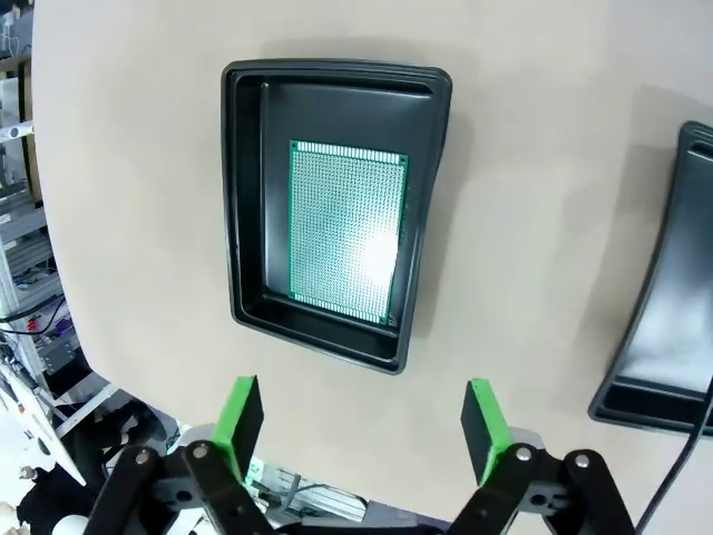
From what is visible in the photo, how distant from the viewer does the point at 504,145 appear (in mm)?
204

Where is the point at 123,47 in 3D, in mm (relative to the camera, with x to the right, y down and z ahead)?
(-205, -203, 265)

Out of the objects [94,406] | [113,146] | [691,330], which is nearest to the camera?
[691,330]

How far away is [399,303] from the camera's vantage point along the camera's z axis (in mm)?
269

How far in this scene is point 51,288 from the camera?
1.19 m

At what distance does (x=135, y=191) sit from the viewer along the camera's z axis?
323 millimetres

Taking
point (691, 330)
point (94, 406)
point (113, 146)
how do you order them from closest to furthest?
1. point (691, 330)
2. point (113, 146)
3. point (94, 406)

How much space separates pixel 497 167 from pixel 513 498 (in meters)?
0.18

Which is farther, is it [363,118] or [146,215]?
[146,215]

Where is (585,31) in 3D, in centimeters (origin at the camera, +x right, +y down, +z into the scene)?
(12.3, -13.2, 15.9)

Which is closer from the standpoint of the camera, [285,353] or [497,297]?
[497,297]

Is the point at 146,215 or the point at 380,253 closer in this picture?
the point at 380,253

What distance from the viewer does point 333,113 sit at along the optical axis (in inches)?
9.06

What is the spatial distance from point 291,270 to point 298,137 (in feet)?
0.32

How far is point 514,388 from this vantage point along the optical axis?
0.870 feet

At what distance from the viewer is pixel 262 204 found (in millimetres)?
276

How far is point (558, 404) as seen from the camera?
0.842 feet

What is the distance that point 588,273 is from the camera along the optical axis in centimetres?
21.4

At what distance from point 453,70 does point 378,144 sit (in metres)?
0.06

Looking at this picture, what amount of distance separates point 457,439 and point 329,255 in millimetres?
184

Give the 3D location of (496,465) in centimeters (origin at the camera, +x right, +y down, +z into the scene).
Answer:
(3.5, 4.7, 8.8)

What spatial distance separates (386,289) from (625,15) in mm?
232

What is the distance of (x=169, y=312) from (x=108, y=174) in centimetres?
15.3
